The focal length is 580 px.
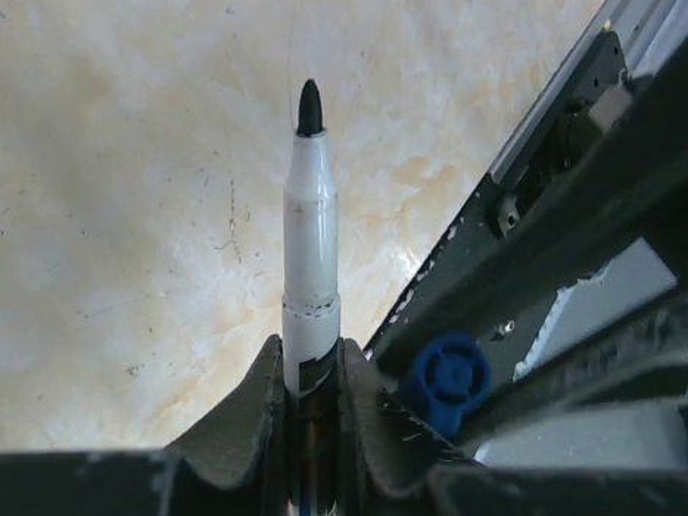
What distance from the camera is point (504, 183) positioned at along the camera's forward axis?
1.153 ft

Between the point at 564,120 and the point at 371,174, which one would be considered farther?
the point at 564,120

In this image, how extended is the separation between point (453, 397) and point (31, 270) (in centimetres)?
14.4

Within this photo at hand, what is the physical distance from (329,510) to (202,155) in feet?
0.465

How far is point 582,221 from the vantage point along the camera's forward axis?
0.308 ft

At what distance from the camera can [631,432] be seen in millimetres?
514

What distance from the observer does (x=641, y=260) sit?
0.504m

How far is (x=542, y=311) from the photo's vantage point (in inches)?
15.36

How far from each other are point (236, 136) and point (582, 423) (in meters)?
0.363

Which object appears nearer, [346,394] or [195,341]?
[346,394]

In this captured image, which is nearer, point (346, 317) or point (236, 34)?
point (236, 34)

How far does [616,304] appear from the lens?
0.478 m

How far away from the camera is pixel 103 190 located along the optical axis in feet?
0.622

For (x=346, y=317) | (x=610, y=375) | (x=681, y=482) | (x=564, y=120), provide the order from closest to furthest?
(x=681, y=482), (x=610, y=375), (x=346, y=317), (x=564, y=120)

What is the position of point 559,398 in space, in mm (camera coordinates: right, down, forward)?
(34, 22, 91)

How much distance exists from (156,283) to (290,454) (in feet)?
0.376

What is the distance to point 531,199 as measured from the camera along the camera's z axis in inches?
14.29

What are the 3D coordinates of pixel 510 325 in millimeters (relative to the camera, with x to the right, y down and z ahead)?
(102, 42, 359)

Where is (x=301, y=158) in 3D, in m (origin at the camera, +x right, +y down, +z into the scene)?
(-0.006, -0.014, 0.080)

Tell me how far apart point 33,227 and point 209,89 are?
0.082 meters

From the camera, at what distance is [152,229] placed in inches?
7.98

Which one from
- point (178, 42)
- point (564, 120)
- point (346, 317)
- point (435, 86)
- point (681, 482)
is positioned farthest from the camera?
point (564, 120)

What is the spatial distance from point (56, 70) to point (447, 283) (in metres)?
0.220
